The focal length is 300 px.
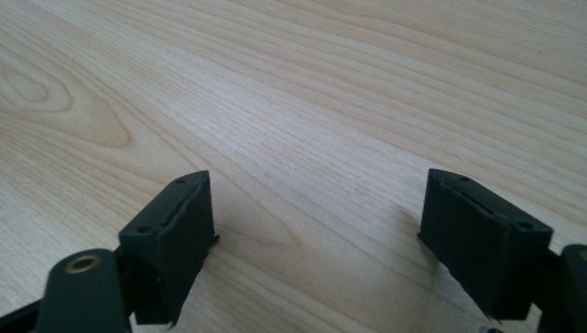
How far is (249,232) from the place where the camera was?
105 mm

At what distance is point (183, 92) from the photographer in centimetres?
13.7

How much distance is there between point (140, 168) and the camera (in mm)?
116

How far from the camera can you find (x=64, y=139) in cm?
12.3

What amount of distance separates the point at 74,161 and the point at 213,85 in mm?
65

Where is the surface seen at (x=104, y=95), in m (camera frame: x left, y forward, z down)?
(0.085, 0.135, -0.032)

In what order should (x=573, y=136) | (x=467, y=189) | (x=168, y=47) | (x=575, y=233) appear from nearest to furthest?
(x=467, y=189), (x=575, y=233), (x=573, y=136), (x=168, y=47)

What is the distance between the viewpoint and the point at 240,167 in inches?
4.63

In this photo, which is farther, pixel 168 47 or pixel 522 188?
pixel 168 47

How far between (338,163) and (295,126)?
0.079 ft

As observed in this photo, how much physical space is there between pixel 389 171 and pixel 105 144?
11.4 cm

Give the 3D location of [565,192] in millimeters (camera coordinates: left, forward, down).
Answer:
(-103, 112, 10)

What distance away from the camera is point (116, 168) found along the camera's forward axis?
0.381ft

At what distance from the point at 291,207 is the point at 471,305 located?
6.5 cm

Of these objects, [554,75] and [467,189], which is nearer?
[467,189]

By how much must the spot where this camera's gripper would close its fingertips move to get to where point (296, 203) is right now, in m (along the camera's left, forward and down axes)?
(0.007, -0.002, 0.007)

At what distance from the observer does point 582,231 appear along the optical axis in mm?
105

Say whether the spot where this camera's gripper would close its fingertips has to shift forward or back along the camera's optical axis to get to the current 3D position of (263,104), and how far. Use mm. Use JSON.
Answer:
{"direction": "forward", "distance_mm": 21}

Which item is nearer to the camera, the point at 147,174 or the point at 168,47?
the point at 147,174

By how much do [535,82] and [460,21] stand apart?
0.051 metres

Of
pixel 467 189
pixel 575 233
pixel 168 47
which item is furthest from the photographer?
pixel 168 47

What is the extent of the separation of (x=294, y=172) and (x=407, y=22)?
0.110 metres

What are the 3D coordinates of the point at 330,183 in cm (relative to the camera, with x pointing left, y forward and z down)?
(-1.4, 11.4, 0.7)

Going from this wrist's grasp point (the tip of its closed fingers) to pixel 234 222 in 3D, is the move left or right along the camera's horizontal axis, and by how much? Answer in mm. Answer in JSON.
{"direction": "left", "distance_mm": 29}

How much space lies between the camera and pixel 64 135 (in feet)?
0.407

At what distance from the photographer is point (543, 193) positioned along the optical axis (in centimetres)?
11.2

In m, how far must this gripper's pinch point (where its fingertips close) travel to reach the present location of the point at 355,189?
0.015
